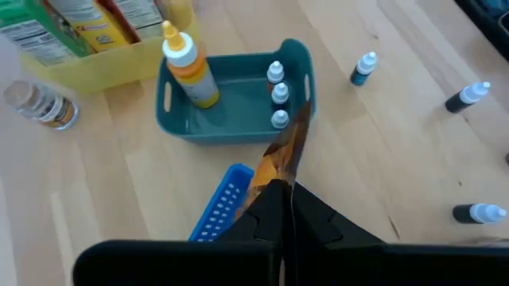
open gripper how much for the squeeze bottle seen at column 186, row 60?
Something like 3.6 centimeters.
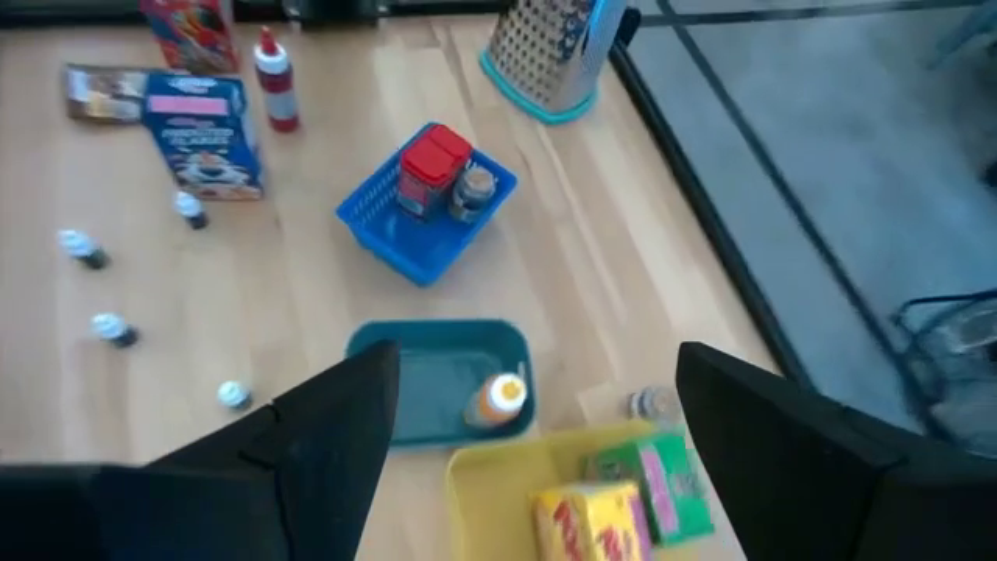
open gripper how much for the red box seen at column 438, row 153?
Something like 5.5 centimeters.
